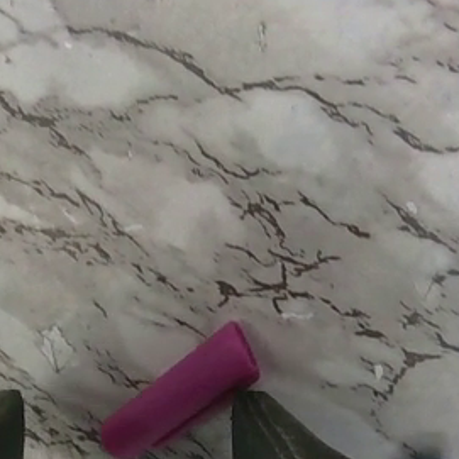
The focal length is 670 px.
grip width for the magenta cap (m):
0.013
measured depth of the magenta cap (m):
0.143
